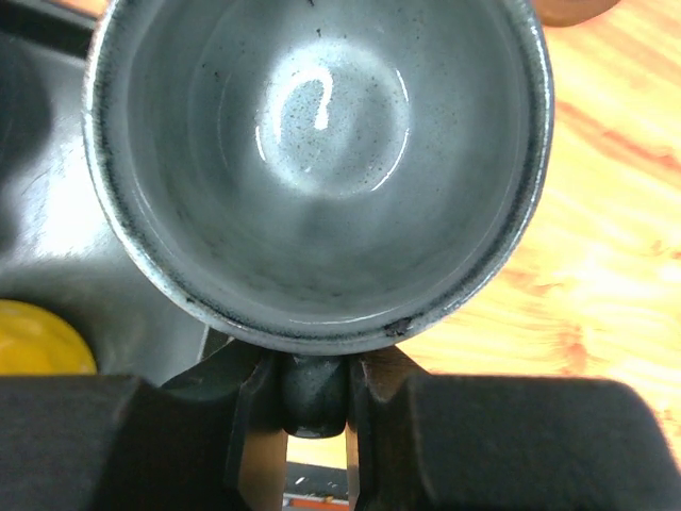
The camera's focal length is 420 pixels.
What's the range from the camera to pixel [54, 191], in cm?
19.2 cm
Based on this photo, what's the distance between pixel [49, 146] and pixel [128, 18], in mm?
146 mm
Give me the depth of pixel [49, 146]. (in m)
0.189 m
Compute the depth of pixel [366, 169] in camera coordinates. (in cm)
11.4 cm
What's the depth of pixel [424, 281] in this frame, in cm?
8.9 cm
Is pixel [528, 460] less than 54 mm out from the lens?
Yes
